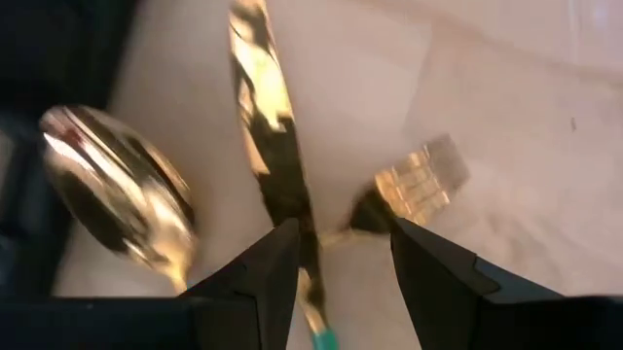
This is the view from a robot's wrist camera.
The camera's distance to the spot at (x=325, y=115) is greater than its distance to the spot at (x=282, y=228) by 4.1 centimeters.
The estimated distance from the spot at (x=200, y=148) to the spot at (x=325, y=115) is 5.6 centimeters.
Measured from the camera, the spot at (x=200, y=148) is 13.5 centimeters away.
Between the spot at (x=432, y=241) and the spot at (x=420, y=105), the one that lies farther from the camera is the spot at (x=420, y=105).
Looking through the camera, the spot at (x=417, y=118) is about 13.3 centimeters away.
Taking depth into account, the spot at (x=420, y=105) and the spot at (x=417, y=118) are 0.5 centimeters apart.
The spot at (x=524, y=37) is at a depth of 13.2 centimeters.
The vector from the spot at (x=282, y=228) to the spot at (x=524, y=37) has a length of 12.9 centimeters.
